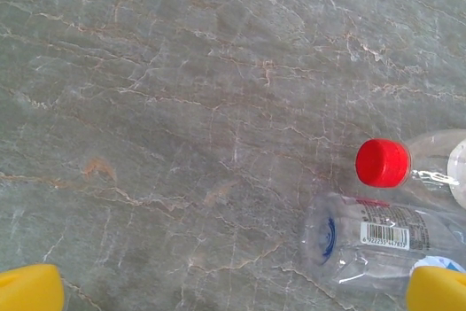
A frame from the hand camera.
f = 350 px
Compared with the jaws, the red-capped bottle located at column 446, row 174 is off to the right.
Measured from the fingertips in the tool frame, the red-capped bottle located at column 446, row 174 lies 13.7 cm to the right, 3.7 cm down and 12.8 cm forward.
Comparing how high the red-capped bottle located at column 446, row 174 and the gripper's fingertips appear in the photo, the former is higher.
